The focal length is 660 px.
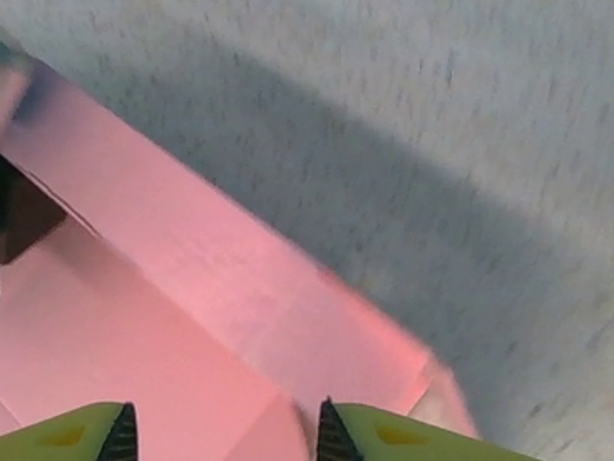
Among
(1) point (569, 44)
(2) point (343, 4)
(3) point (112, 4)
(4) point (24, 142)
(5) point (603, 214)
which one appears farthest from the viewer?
(3) point (112, 4)

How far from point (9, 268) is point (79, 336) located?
57 millimetres

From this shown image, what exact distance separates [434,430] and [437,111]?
258 mm

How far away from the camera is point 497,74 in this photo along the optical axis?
0.324m

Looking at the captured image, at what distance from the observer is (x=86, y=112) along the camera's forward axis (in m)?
0.237

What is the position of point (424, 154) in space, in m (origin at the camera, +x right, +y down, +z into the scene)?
(0.055, -0.036, 0.319)

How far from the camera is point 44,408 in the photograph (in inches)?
12.25

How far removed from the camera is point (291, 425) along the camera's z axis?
11.54 inches

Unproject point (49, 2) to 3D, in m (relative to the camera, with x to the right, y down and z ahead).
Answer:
(-0.158, -0.141, 0.379)

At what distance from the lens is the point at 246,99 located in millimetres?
341

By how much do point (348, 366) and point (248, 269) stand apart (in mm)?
43

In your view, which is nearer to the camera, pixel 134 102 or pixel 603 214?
pixel 603 214

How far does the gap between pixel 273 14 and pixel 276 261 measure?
189 millimetres

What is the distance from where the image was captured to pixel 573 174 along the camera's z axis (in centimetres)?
30.7

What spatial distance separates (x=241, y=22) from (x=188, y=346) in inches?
6.94

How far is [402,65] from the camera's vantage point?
0.333 meters

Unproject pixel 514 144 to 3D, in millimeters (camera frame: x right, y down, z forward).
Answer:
(94, -40, 314)

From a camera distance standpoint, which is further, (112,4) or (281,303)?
(112,4)

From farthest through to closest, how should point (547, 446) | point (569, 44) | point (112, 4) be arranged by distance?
point (112, 4), point (569, 44), point (547, 446)

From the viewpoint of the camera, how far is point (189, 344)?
0.310 m

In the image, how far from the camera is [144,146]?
0.755ft

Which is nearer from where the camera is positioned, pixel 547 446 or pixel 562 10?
pixel 547 446

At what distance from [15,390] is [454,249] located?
0.729 ft
